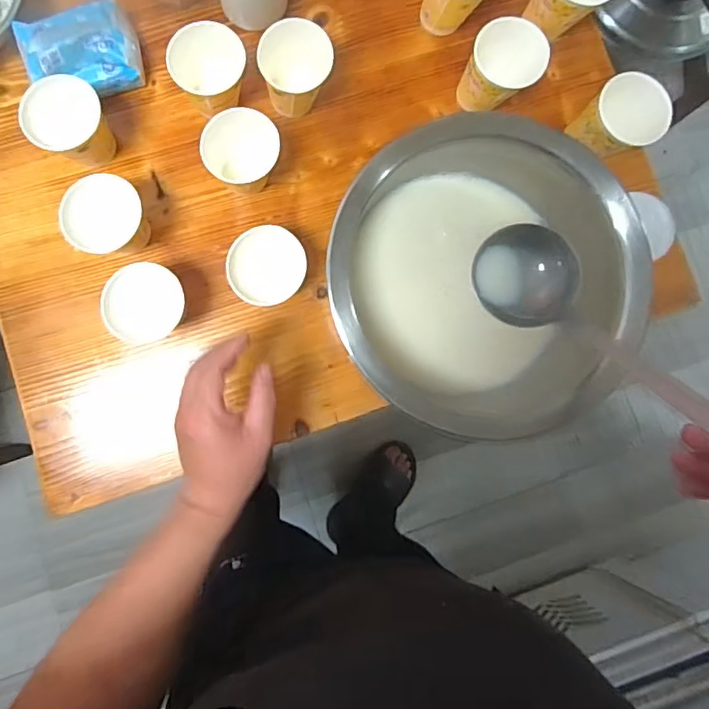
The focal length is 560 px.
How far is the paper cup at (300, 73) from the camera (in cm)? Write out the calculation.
Edge pixels: (295, 17), (295, 117)
Physical size ≈ 11.1 cm
Size in the image = 117 - 17 = 100 px
Depth = focal length · physical size / size in the image = 560 · 11.1 / 100 = 62.2 cm
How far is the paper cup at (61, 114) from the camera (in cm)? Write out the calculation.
Edge pixels: (17, 119), (106, 119)
Physical size ≈ 9.6 cm
Size in the image = 106 - 17 = 89 px
Depth = focal length · physical size / size in the image = 560 · 9.6 / 89 = 60.4 cm
